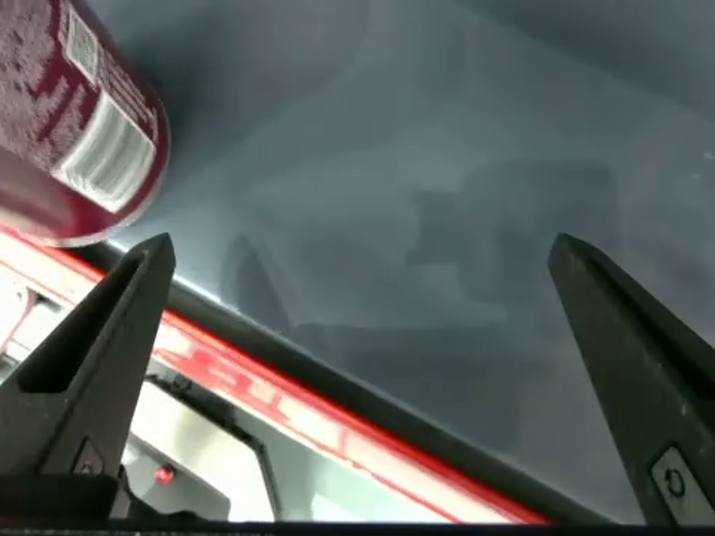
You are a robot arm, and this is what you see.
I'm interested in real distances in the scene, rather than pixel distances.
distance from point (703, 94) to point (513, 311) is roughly 10.8 centimetres
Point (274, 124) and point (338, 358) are 8.4 centimetres apart.
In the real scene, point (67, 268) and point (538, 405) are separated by 15.9 centimetres, point to point.
